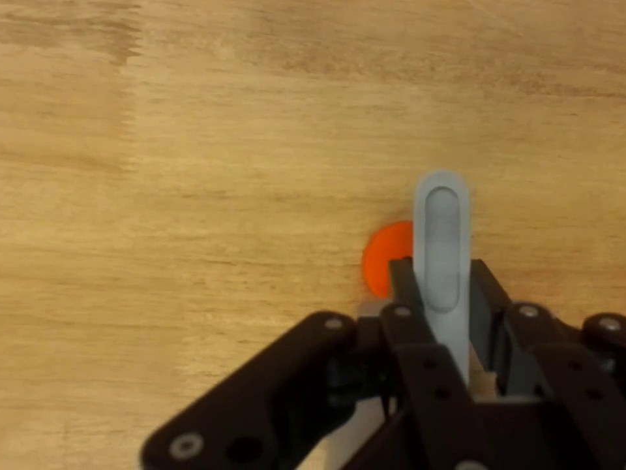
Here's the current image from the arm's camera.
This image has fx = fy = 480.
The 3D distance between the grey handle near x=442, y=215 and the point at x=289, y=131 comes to 0.08 m.
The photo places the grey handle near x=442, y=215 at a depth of 0.17 m.
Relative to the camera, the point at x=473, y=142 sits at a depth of 0.21 m.
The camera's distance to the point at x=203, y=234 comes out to 0.21 m.
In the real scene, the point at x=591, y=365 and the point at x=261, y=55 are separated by 0.17 m, point to point.
